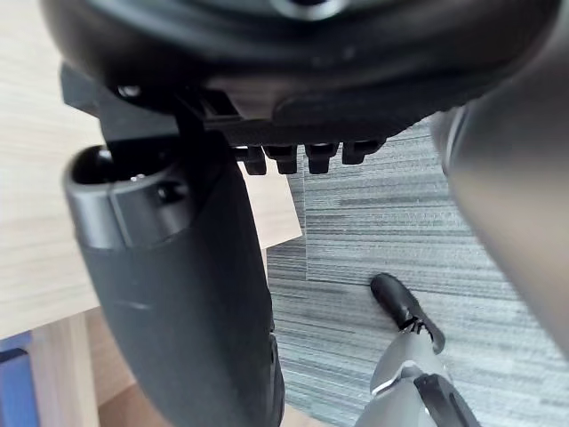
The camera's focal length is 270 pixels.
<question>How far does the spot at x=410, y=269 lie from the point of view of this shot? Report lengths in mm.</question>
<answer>Roughly 593 mm.</answer>
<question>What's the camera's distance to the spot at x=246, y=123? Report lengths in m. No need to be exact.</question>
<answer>Depth: 0.06 m.</answer>
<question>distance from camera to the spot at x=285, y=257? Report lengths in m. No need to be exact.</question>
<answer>It's 0.73 m away.</answer>
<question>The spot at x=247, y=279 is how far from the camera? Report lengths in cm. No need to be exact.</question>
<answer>It's about 6 cm away.</answer>
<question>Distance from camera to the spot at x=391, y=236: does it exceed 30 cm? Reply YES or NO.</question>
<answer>YES</answer>
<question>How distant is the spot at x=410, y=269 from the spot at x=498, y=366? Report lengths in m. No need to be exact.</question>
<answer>I get 0.25 m.</answer>
